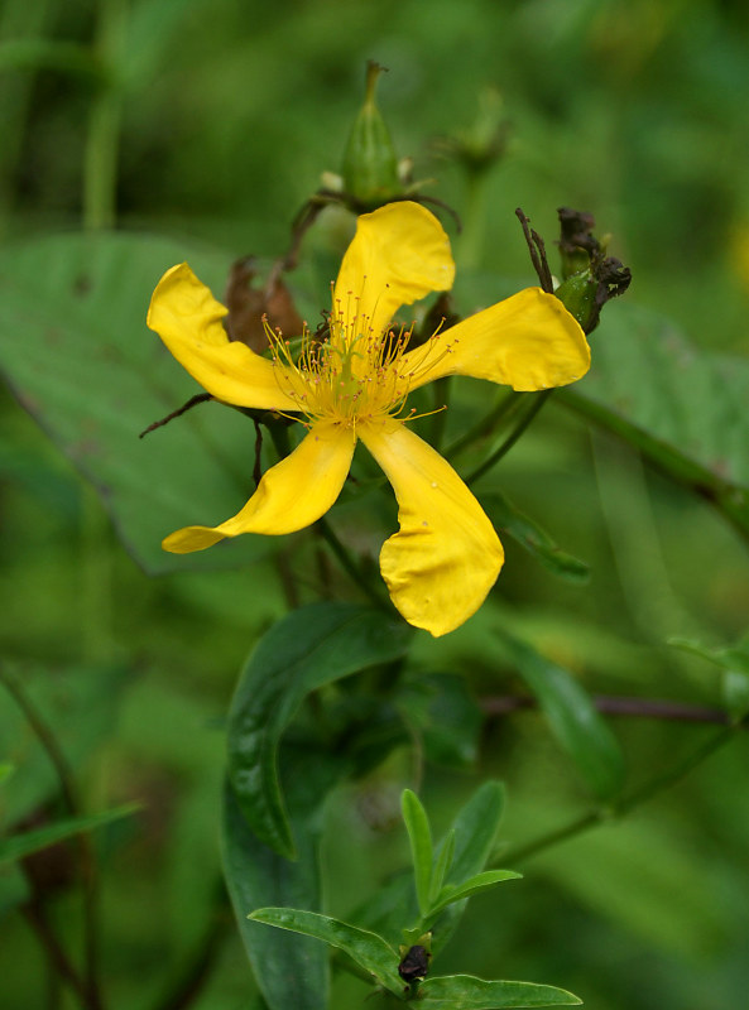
Before I do anything, I need to know how wide the yellow petal located at 432,534 is. (in centimeters) 1.4 cm
gripper aperture needed for the thin twig located at 617,707 (centimeters)? 0.3 cm
What's the green stem located at 625,801's width (centimeters)? 0.2 cm
How far should the jaws open to grab the yellow flower located at 375,403 (centimeters)? 6.1 cm
Looking at this photo, what's the depth of the green stem located at 625,801 (centimeters)? 23.7 cm
